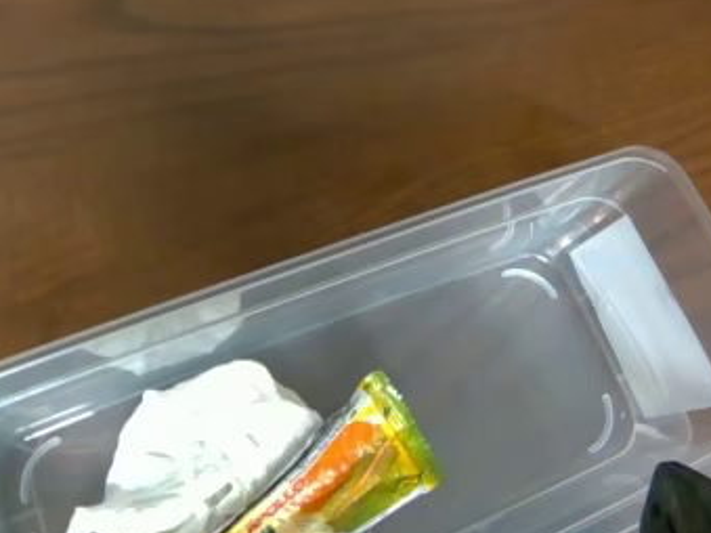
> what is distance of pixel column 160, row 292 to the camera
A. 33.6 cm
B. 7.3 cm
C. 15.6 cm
A
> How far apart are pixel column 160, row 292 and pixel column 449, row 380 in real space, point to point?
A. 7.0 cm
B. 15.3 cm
B
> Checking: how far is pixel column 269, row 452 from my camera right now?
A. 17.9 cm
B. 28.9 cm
B
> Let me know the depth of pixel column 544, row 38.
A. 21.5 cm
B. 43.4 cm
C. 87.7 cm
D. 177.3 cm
B
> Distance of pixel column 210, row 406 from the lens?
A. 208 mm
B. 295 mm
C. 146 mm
B
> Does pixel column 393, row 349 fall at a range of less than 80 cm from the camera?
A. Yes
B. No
A
